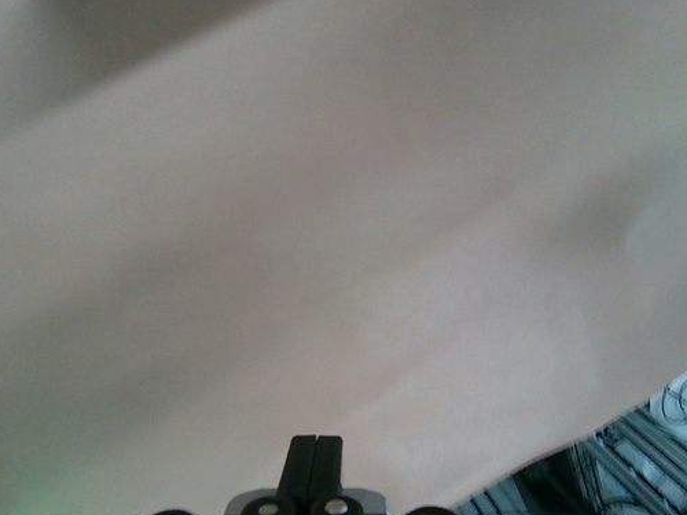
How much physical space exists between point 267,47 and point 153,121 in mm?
81

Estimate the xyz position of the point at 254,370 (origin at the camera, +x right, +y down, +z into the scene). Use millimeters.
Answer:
(-69, 87, 411)

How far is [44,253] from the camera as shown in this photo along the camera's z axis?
1.076 ft

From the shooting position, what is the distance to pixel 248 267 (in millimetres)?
375

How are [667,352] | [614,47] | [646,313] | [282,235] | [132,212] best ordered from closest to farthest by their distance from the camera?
1. [132,212]
2. [282,235]
3. [614,47]
4. [646,313]
5. [667,352]

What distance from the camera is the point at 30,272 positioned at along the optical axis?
1.082 ft

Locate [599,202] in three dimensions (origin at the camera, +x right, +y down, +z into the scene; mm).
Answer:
(221, -47, 455)

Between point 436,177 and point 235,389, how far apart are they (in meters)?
0.22

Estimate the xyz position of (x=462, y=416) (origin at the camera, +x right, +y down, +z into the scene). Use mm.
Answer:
(115, 154, 510)

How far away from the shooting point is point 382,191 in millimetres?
385

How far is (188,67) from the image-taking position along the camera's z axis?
12.30 inches

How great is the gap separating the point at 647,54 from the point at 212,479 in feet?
1.60

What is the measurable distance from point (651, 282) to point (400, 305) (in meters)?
0.27

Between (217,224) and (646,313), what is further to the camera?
(646,313)

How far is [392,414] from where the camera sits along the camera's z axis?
18.84 inches

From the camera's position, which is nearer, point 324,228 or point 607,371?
point 324,228

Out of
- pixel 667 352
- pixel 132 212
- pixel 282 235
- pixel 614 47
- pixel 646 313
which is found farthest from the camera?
pixel 667 352

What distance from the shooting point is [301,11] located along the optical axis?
12.59 inches

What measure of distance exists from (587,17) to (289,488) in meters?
0.39

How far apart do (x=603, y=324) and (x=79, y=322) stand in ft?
1.53

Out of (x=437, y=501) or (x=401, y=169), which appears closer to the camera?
(x=401, y=169)

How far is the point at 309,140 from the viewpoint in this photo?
1.157 ft

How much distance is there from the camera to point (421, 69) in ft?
1.17
